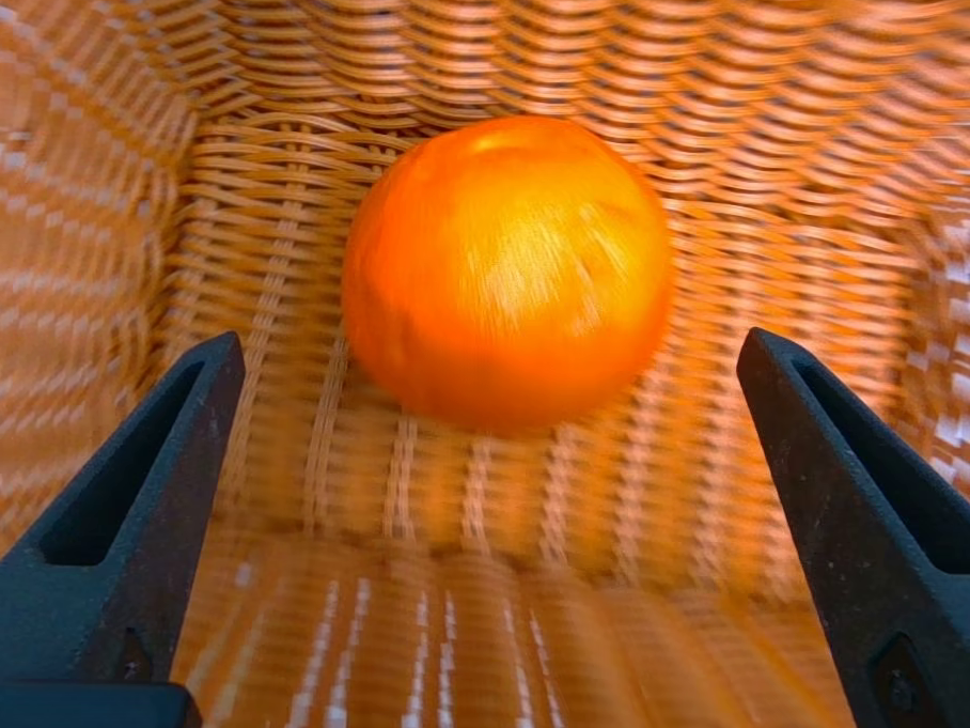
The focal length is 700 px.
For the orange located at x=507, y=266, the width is 7.6 cm.
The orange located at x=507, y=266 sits 14.5 cm from the camera.
